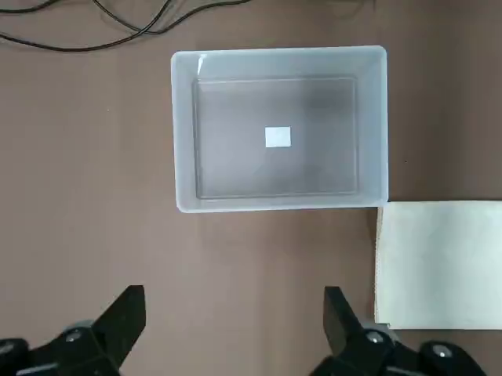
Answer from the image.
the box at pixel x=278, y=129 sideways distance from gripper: right by 4.8 centimetres
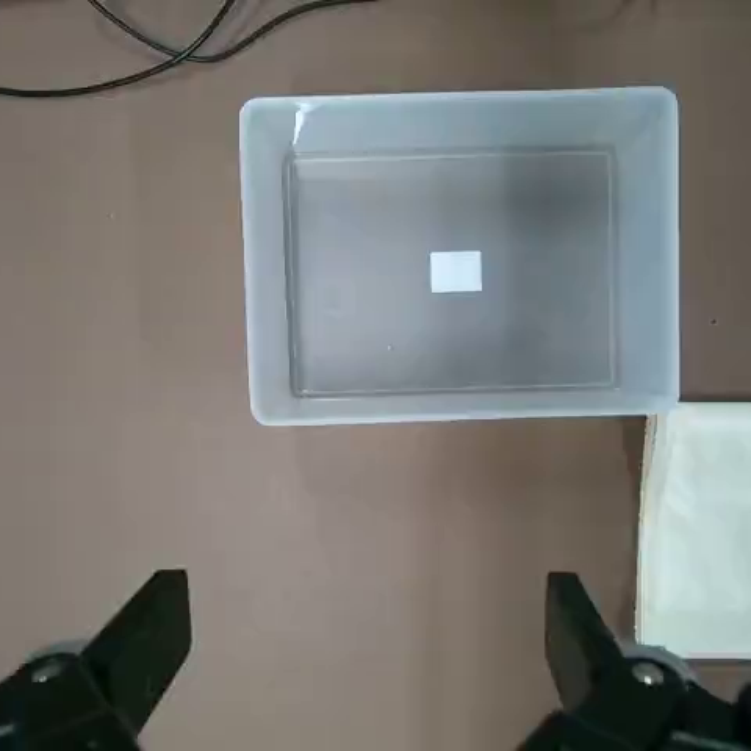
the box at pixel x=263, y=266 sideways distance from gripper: left by 10.7 centimetres
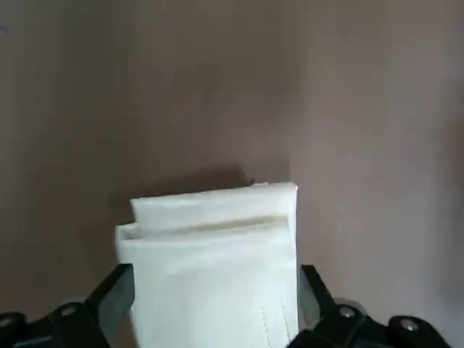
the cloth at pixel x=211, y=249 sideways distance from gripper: left by 1.6 centimetres
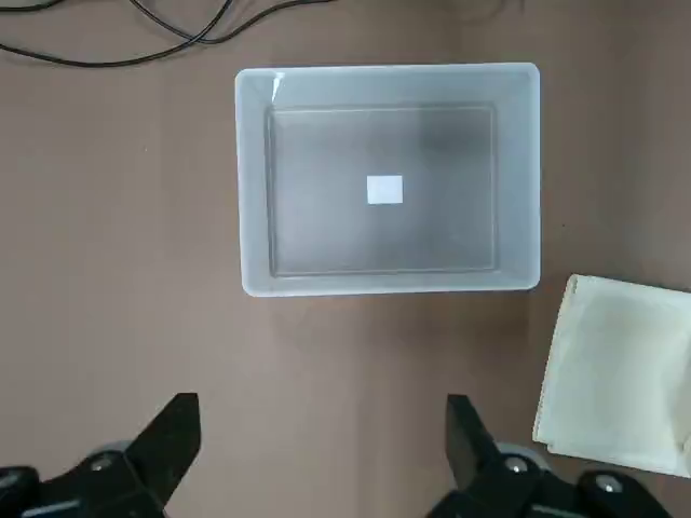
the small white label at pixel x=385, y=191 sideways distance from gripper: right by 5.2 centimetres
